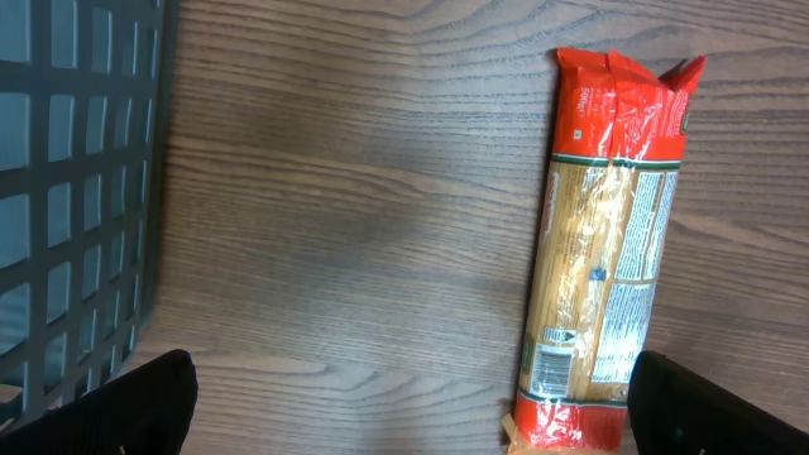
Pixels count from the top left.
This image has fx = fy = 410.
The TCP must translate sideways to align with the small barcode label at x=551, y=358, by 10.5 centimeters right.
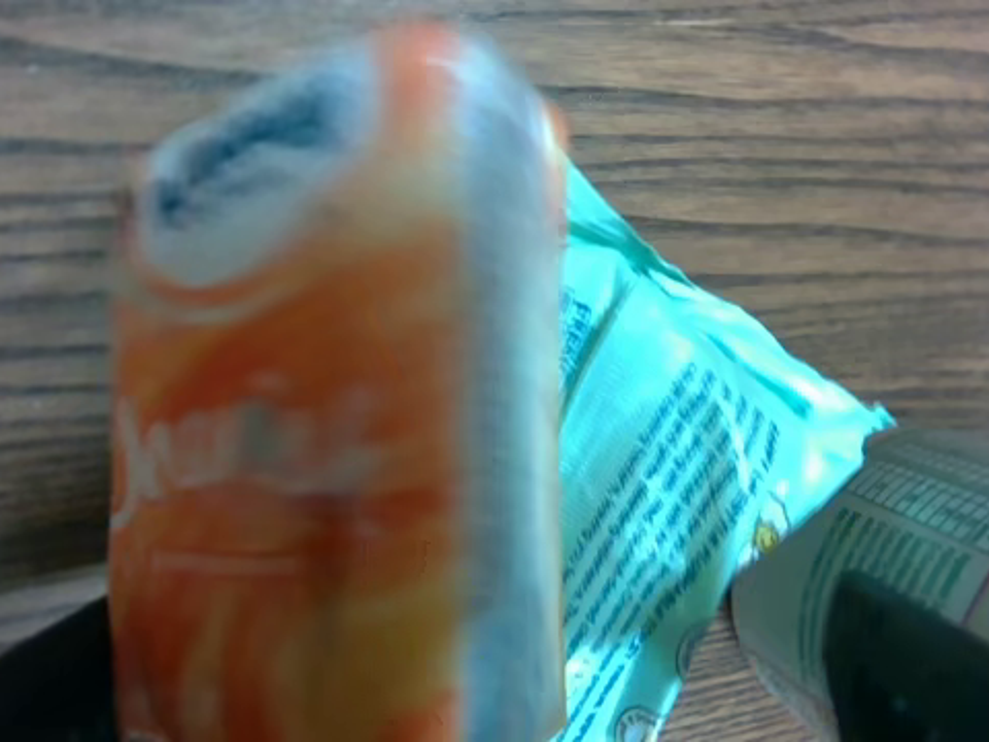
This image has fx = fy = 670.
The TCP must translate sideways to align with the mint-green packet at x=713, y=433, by 3.0 centimeters right.
